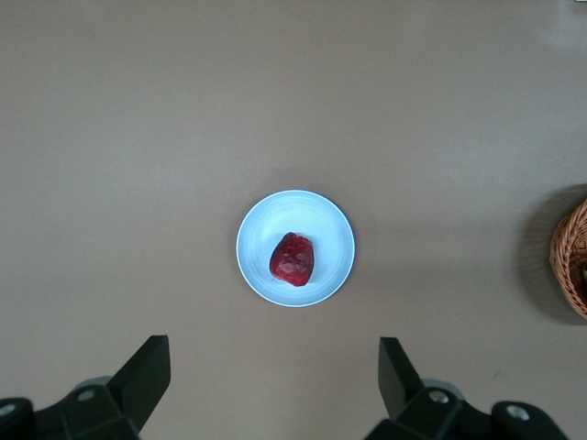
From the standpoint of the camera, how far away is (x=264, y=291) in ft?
2.009

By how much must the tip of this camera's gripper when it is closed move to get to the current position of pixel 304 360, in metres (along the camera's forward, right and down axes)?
(0.478, 0.026, 0.186)

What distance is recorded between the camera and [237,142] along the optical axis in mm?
610

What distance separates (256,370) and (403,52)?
612 mm

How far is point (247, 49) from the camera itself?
0.596 m

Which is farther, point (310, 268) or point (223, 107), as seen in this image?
point (223, 107)

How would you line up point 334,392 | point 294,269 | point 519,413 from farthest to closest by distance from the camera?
point 334,392 > point 294,269 > point 519,413

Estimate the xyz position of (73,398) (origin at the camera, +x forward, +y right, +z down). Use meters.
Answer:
(0.102, -0.065, 0.051)

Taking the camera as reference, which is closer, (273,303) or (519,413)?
(519,413)

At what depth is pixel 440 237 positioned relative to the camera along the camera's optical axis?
62.0 centimetres

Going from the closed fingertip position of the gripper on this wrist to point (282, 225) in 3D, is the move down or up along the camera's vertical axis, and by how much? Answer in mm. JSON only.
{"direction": "up", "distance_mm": 60}

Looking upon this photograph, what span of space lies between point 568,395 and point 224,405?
0.626 meters

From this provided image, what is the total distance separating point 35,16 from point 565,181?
37.19 inches

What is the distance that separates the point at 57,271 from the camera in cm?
63.3

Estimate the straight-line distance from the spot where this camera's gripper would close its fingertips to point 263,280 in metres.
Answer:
0.456

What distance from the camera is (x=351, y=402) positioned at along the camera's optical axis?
0.648 metres

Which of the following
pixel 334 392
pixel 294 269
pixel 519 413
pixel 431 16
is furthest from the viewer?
pixel 334 392

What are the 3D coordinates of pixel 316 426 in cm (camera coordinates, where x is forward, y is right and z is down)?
(65.3, 3.8, 37.5)

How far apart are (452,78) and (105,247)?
0.668 meters

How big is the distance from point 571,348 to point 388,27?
0.651 meters

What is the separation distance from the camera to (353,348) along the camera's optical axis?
0.639 metres

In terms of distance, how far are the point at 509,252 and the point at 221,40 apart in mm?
617

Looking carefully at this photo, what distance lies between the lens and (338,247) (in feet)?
1.998

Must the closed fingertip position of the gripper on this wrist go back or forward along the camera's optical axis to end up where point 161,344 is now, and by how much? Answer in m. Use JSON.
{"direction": "back", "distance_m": 0.022}

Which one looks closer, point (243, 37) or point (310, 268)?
point (310, 268)

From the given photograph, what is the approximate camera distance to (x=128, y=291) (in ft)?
2.083

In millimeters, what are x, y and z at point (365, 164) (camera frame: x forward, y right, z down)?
(611, 119, -102)
